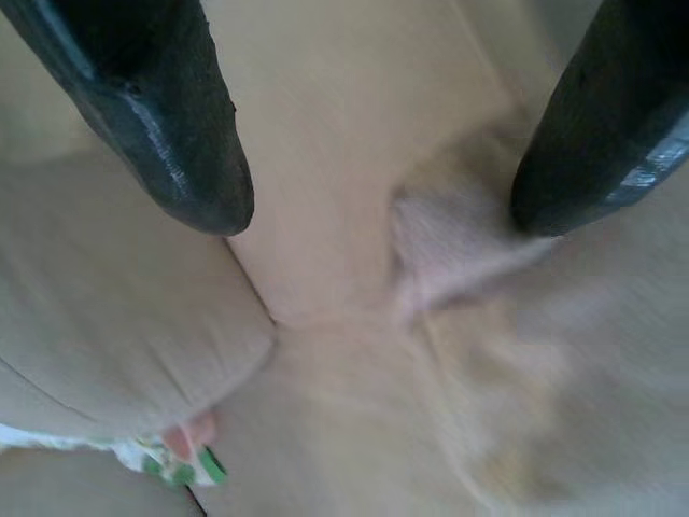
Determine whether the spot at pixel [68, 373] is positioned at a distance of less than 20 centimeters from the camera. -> no
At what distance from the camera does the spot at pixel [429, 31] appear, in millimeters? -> approx. 231 millimeters
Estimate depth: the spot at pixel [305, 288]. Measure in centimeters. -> approx. 32.9 centimeters
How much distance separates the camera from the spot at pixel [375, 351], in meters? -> approx. 0.301 meters
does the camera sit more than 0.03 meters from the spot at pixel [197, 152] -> yes
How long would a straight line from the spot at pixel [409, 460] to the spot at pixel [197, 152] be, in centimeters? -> approx. 31.6 centimeters
